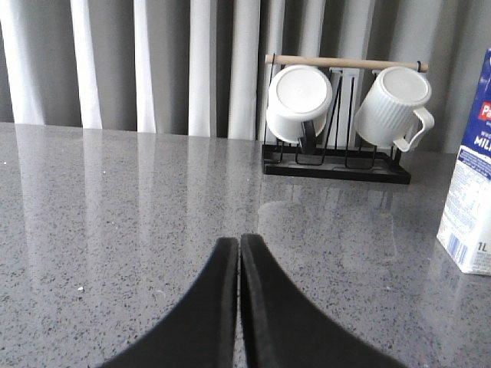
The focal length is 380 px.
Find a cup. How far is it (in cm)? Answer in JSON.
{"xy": [400, 92], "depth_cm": 51.3}
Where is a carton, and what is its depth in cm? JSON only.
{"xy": [464, 231], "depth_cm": 35.7}
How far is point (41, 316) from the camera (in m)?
0.271
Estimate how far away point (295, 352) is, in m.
0.059
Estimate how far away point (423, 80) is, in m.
0.524
